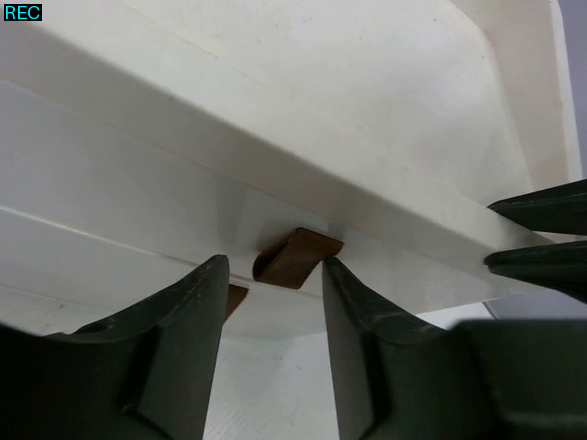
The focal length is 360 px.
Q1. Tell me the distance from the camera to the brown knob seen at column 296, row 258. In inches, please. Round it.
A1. 5 inches.

